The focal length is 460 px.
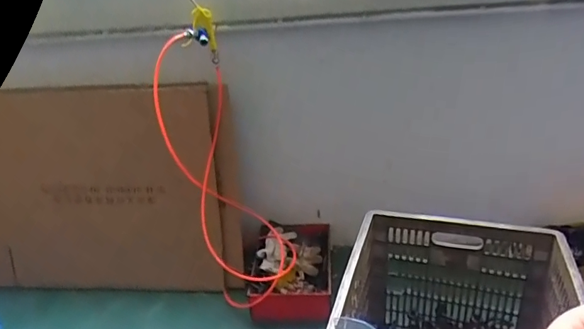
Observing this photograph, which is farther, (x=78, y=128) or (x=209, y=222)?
(x=78, y=128)

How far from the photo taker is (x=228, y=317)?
1.508 meters

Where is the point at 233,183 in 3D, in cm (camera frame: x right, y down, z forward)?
(-20.6, 6.7, 160.3)

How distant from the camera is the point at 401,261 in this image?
1.313 meters

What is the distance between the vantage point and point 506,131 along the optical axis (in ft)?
3.418

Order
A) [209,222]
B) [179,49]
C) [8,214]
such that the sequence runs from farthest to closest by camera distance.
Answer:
[8,214] → [209,222] → [179,49]

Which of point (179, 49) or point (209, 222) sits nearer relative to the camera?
point (179, 49)

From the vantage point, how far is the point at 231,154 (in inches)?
59.49

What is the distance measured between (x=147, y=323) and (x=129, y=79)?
0.821 meters

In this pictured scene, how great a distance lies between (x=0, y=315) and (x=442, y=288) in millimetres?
1438

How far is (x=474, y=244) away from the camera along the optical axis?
122.2 cm

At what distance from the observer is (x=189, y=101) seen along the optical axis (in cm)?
136.8

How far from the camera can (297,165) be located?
140.4 cm

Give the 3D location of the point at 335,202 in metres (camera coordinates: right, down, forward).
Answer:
(0.152, 0.132, 1.611)

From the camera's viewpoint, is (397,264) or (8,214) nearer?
(397,264)

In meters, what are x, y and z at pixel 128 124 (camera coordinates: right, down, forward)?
(-0.584, -0.143, 1.636)

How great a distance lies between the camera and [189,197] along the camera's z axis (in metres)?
1.772

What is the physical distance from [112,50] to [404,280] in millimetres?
1185

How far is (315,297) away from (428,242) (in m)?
0.407

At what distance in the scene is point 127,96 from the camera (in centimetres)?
155.4

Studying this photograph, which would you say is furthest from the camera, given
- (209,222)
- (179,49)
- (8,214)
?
(8,214)

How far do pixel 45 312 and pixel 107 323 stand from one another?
217 mm

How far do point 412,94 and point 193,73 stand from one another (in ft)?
2.361
